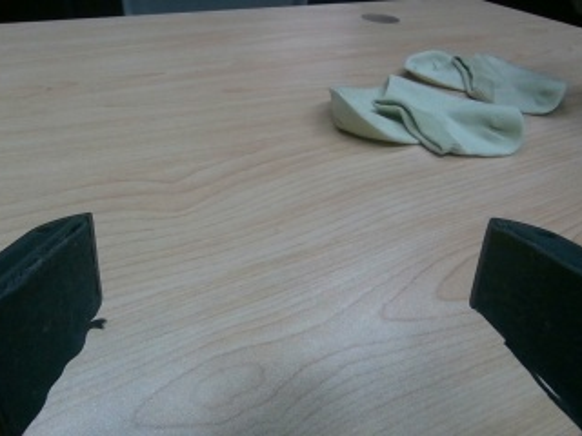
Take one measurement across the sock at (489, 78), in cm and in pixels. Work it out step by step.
Physical span ≈ 12.1 cm
Endpoints: (416, 54), (559, 102)
Span in the image = sqrt((559 - 416)^2 + (102 - 54)^2) = 151 px
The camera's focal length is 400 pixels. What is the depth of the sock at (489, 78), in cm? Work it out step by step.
Depth = focal length * physical span / span in the image = 400 * 12.1 / 151 = 32.1 cm
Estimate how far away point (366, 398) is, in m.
0.131
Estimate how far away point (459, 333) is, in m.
0.152
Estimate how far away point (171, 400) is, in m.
0.128
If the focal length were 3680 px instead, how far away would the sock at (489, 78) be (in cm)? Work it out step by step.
Depth = focal length * physical span / span in the image = 3680 * 12.1 / 151 = 294.9 cm
